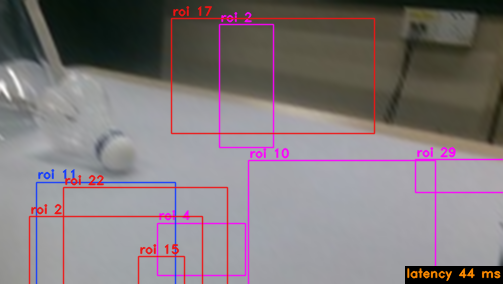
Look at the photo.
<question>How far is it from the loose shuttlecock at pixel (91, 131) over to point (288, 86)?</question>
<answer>roughly 41.6 inches</answer>
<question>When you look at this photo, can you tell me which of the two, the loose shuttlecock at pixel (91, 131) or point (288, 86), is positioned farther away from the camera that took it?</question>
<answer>point (288, 86)</answer>
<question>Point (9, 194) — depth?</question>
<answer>roughly 13.2 inches</answer>
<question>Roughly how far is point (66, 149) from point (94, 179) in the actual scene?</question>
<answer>roughly 1.6 inches</answer>
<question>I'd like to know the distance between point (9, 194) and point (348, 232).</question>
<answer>roughly 8.4 inches</answer>
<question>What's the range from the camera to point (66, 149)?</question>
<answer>roughly 15.3 inches</answer>
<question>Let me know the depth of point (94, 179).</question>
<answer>roughly 14.4 inches</answer>
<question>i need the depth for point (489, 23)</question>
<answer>roughly 45.3 inches</answer>
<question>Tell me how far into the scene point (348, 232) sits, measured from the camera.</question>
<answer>roughly 12.6 inches</answer>
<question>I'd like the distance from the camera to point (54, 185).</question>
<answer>roughly 13.9 inches</answer>
